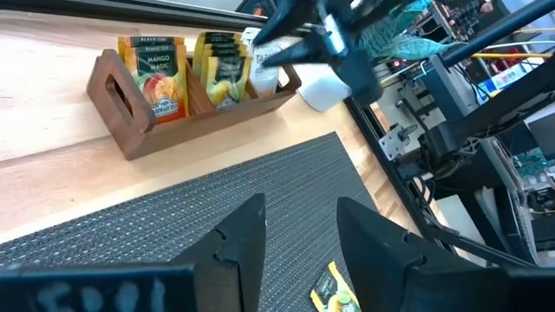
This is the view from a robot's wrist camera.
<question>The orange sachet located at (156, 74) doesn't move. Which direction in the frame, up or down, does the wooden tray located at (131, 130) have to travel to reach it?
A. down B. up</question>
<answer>B.</answer>
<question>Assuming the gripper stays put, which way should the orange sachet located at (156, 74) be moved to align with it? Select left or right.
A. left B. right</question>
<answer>B.</answer>
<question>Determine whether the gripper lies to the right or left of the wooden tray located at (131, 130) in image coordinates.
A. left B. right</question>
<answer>B.</answer>
